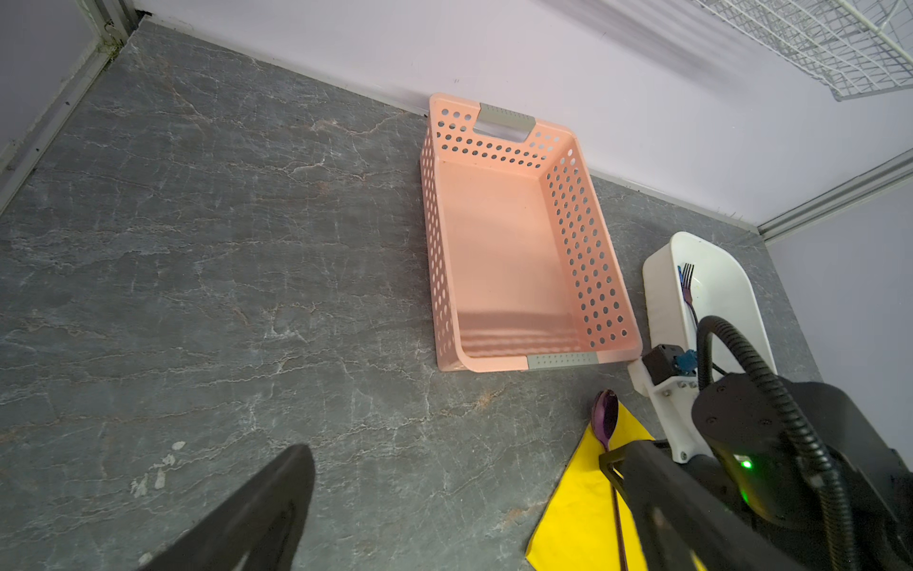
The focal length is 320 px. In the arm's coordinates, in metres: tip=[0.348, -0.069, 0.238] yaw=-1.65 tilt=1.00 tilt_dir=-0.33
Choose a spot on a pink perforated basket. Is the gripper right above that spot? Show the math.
Pink perforated basket: pixel (504, 248)
Going straight down, the gripper lands at: (364, 464)
Error right in the image ≈ 0.145 m
Error up in the image ≈ 0.232 m
Image right, in the arm's axes = (cos(yaw), sin(yaw)) = (cos(-1.65), sin(-1.65)) = (-0.079, -0.997)
Image up, in the arm's axes = (-sin(yaw), cos(yaw)) = (0.997, -0.079)
Move = error right × image right + error up × image up = 0.145 × (-0.079, -0.997) + 0.232 × (0.997, -0.079) = (0.220, -0.163) m
Goal = tip + move = (0.348, -0.069) + (0.220, -0.163) = (0.568, -0.232) m
Distance to move = √(0.220² + (-0.163)²) = 0.274 m
Lined up (within 0.02 m)? 0.274 ≥ 0.02, so no
